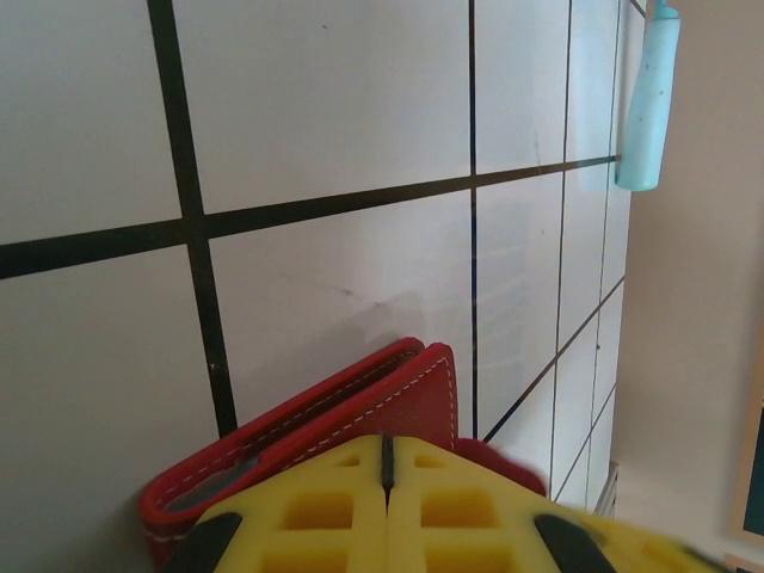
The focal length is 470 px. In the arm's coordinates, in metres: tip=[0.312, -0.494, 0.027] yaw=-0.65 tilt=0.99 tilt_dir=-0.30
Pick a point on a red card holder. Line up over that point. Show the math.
Red card holder: pixel (358, 412)
Going straight down, the gripper lands at: (316, 435)
Error right in the image ≈ 0.000 m
Error up in the image ≈ 0.009 m
Image right, in the arm's axes = (cos(yaw), sin(yaw)) = (cos(-0.65), sin(-0.65)) = (0.796, -0.605)
Image up, in the arm's axes = (-sin(yaw), cos(yaw)) = (0.605, 0.796)
Move = error right × image right + error up × image up = 0.000 × (0.796, -0.605) + 0.009 × (0.605, 0.796) = (0.005, 0.007) m
Target = tip + move = (0.312, -0.494) + (0.005, 0.007) = (0.317, -0.487) m
Distance to move = √(0.005² + 0.007²) = 0.009 m
Lined up before the move (within 0.02 m)? 0.009 < 0.02, so yes
